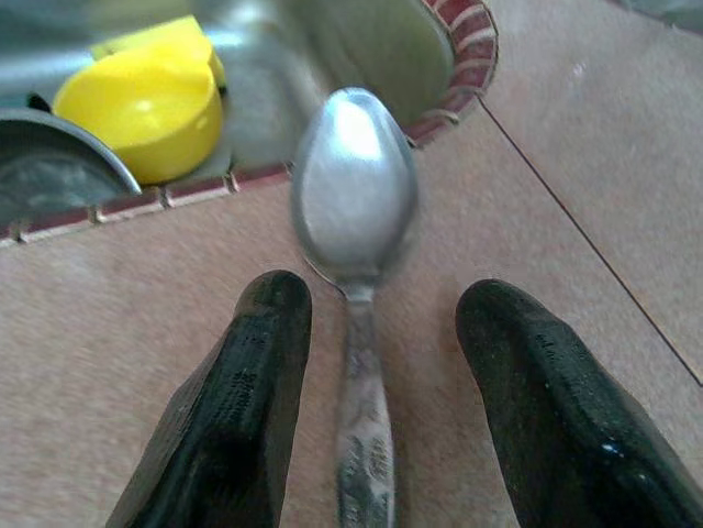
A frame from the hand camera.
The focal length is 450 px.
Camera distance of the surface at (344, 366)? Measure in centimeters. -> About 11cm from the camera.
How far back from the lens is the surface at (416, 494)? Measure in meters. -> Approximately 0.09m.
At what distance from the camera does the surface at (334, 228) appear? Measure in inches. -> I'd say 5in.
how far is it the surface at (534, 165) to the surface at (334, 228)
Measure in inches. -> Approximately 3in.
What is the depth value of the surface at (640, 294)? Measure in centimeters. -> Close to 12cm.
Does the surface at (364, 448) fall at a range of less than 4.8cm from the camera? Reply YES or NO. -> NO.
